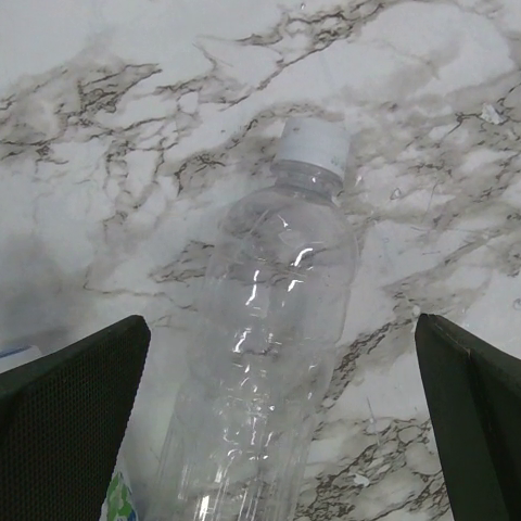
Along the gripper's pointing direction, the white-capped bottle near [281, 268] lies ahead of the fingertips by seven centimetres.
